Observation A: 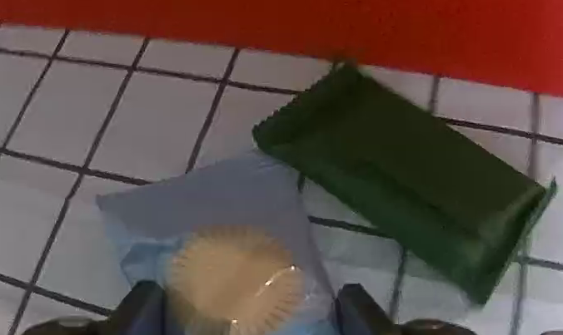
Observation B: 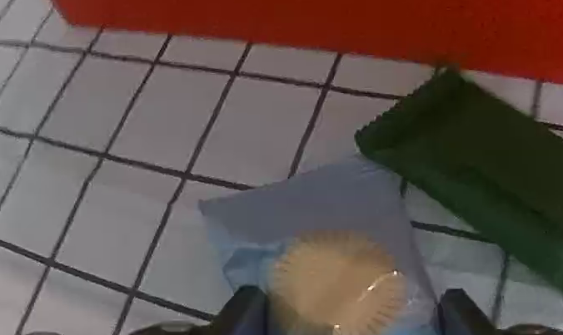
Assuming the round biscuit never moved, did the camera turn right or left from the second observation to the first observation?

right

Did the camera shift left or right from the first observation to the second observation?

left

